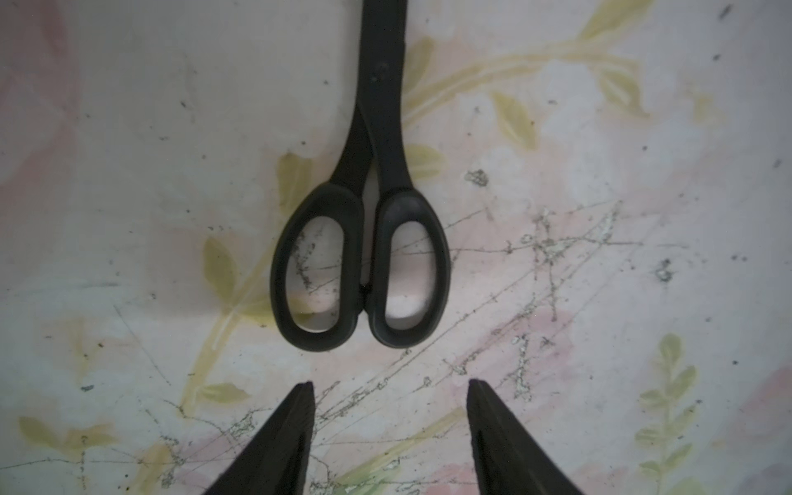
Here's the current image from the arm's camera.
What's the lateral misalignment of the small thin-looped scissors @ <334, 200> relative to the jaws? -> It's 2.0 cm to the left.
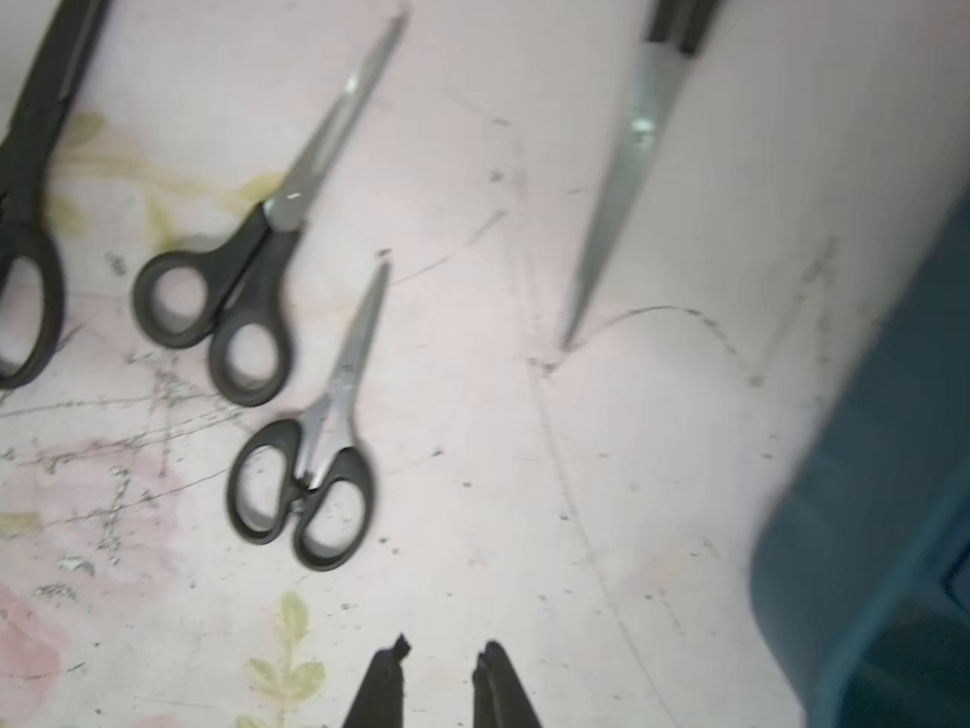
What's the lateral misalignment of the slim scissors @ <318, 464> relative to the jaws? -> It's 4.8 cm to the left.
